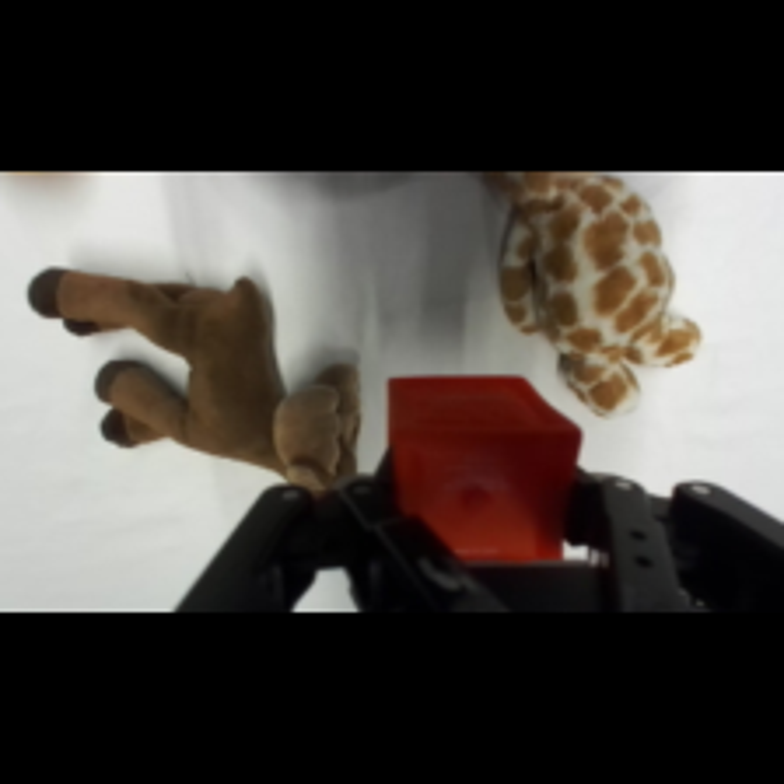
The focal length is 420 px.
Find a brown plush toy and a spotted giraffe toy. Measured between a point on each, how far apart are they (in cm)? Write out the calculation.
Brown plush toy: pixel (239, 407), depth ≈ 26.6 cm
Spotted giraffe toy: pixel (586, 264), depth ≈ 23.6 cm
Difference across the image ≈ 22.0 cm
Depth difference = 26.6 - 23.6 = 3.0 cm
Straight-line distance = sqrt(difference across the image^2 + depth difference^2) = sqrt(22.0^2 + 3.0^2) = 22.2 cm
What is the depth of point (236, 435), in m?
0.268
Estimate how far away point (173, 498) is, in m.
0.335
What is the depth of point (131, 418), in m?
0.289
